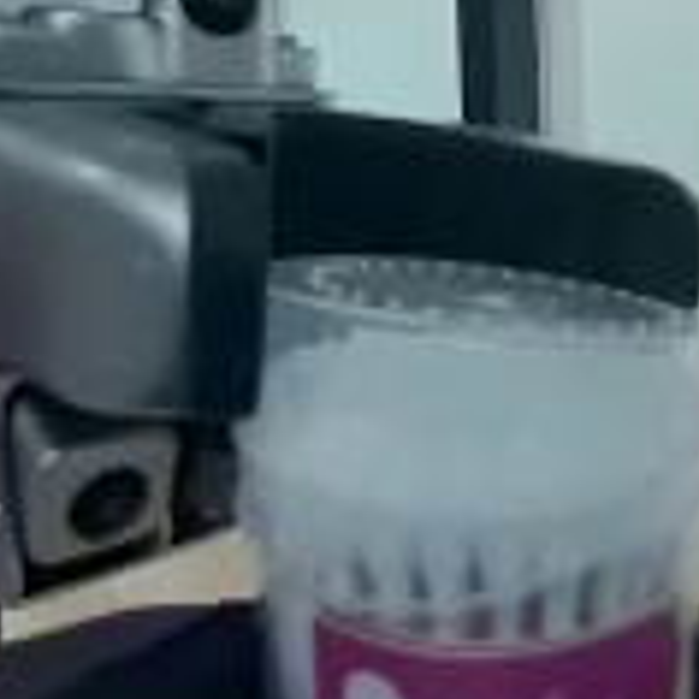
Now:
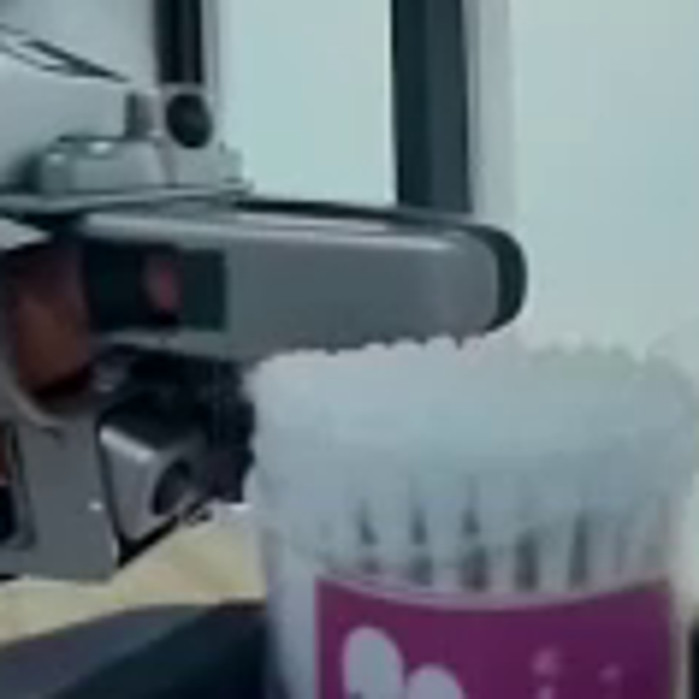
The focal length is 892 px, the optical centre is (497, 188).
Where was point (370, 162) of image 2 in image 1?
[434, 85]
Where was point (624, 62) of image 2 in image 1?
out of view
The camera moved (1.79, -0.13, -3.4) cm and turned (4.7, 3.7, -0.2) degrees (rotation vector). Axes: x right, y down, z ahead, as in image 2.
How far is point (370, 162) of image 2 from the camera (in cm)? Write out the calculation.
In image 1: (434, 85)
Lens distortion: small
Without the rotation = (434, 85) rotated by (-4.7, -3.7, 0.2) degrees = (377, 158)
Disparity in x = 377 - 370 = 7 px, too small to triangulate
Depth by eye: about 162.6 cm
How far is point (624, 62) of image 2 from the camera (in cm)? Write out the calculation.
In image 1: out of view, so can't triangulate
Depth by eye: about 124.5 cm
